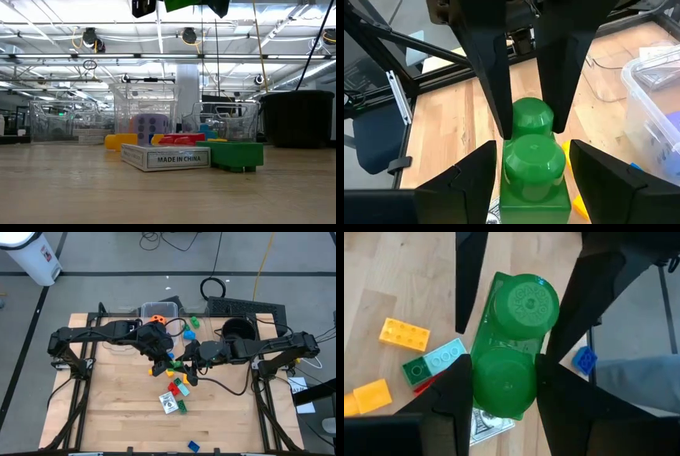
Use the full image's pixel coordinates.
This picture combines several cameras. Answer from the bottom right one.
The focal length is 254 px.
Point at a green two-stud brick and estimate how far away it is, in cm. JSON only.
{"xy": [507, 359], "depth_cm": 9.7}
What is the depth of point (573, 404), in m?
0.067
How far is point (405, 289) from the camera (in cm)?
39.2
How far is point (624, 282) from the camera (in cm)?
10.1
